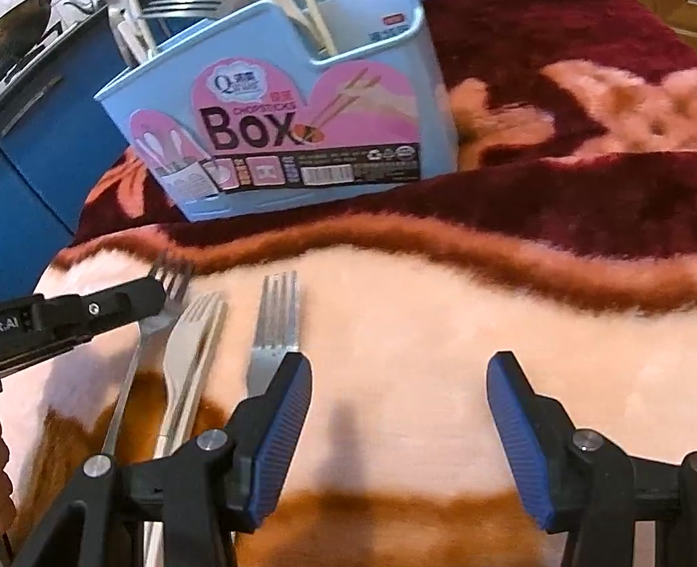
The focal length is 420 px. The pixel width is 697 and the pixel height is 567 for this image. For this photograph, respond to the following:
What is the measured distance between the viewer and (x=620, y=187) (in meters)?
0.146

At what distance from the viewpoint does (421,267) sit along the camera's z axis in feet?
0.544

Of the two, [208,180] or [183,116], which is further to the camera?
[208,180]

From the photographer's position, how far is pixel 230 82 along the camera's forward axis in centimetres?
17.0

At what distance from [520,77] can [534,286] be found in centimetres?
16.0

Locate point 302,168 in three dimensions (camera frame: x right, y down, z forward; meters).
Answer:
(-0.024, -0.058, 0.206)

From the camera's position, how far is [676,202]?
0.425 feet

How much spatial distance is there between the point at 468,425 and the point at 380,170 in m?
0.130

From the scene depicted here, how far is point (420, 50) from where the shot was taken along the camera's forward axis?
15.6cm

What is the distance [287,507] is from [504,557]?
0.074 meters

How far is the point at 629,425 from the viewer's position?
0.099 meters

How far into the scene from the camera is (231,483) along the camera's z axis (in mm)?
73

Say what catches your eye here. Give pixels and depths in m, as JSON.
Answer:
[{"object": "thin fork", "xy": [157, 321], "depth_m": 0.201}, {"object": "blue utensil box", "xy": [288, 125], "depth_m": 0.185}, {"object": "blanket", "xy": [632, 361], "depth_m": 0.109}]

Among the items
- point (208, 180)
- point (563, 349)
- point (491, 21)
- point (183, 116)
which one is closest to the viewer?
point (563, 349)

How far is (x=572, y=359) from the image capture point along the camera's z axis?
0.119 m

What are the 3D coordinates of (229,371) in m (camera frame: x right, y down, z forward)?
(-0.053, 0.039, 0.175)

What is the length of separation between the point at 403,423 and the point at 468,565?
5.3 cm
